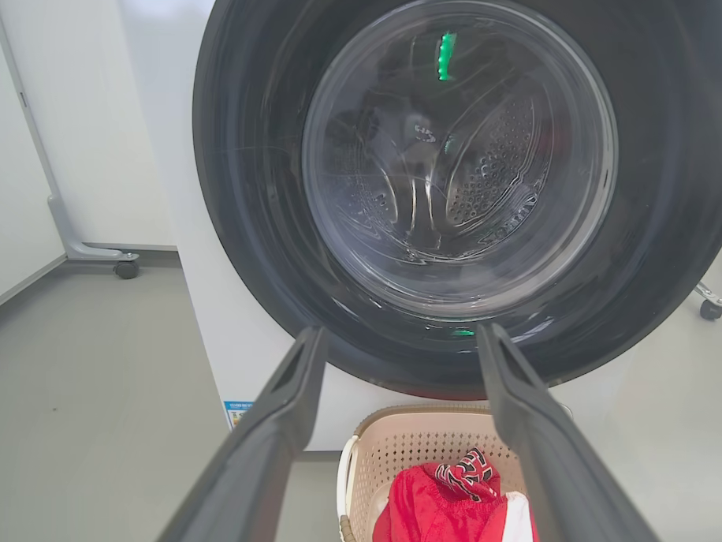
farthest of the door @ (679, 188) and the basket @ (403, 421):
basket
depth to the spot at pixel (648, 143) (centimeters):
33.7
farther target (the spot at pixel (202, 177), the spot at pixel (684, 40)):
spot at pixel (202, 177)
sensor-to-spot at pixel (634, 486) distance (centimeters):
55.0
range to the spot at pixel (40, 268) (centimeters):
113.3
